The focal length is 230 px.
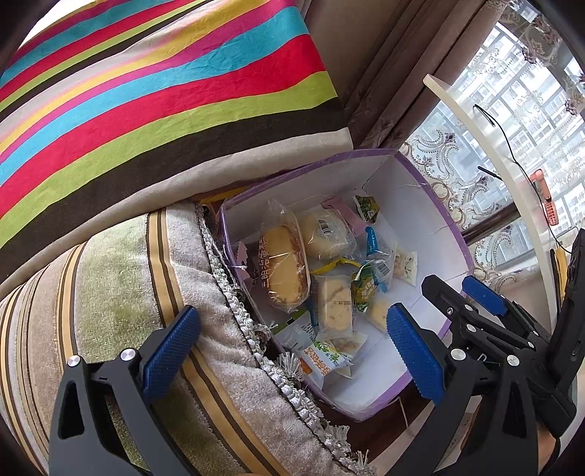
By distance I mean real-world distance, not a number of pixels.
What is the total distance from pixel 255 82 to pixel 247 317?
0.28 m

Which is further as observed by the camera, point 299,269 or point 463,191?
point 463,191

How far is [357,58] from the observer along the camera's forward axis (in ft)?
1.94

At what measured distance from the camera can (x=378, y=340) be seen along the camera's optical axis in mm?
302

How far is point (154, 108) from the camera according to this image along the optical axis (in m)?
0.18

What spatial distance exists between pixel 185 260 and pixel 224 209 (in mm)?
72

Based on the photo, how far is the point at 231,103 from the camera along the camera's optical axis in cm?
21.3

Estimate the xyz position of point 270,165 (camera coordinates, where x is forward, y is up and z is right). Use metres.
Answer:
(0.201, 0.073, -0.021)

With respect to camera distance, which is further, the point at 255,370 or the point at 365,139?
the point at 365,139

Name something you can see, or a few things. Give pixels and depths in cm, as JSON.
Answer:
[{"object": "bright striped cover", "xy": [146, 92], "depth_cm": 18.9}, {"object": "long bread roll", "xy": [283, 269], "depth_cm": 24.3}]

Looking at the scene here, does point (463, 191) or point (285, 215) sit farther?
point (463, 191)

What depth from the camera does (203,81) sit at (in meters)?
0.22

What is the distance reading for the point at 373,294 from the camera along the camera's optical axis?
0.29 metres

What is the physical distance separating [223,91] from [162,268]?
224mm

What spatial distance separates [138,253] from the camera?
4.45 inches

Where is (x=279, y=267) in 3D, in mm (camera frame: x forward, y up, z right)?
(244, -27, -15)

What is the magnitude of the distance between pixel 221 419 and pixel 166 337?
44mm

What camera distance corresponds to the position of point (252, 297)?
239mm
